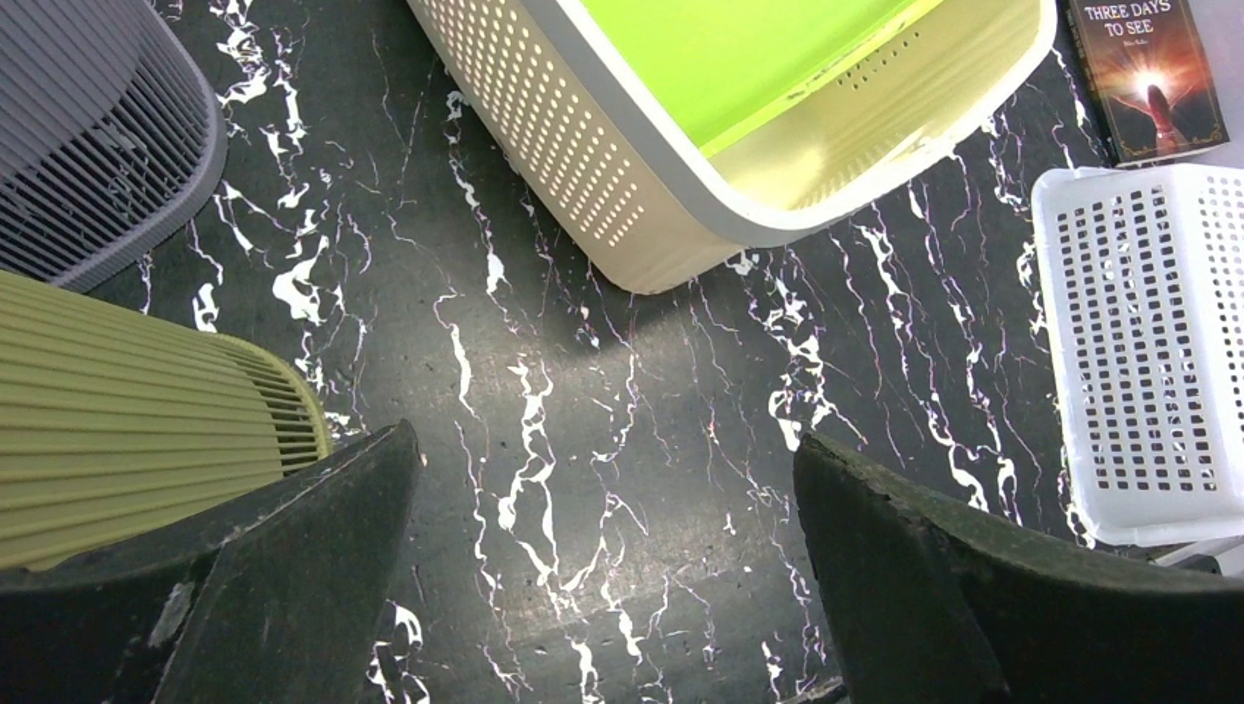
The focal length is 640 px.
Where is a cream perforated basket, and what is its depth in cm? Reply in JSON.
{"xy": [662, 211], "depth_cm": 31.0}
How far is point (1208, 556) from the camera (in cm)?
56.2
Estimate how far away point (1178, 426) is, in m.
0.497
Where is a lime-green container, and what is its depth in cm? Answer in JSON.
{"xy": [737, 57], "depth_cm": 39.0}
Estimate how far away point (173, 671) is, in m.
0.064
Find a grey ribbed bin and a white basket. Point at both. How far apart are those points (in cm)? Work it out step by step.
Grey ribbed bin: pixel (110, 109), depth ≈ 29.1 cm
White basket: pixel (1137, 228), depth ≈ 52.2 cm
Gap in the image plane ≈ 67.2 cm
Depth gap = 52.2 - 29.1 = 23.1 cm
Straight-line distance = √(gap in the image plane² + depth gap²) = √(67.2² + 23.1²) = 71.1 cm
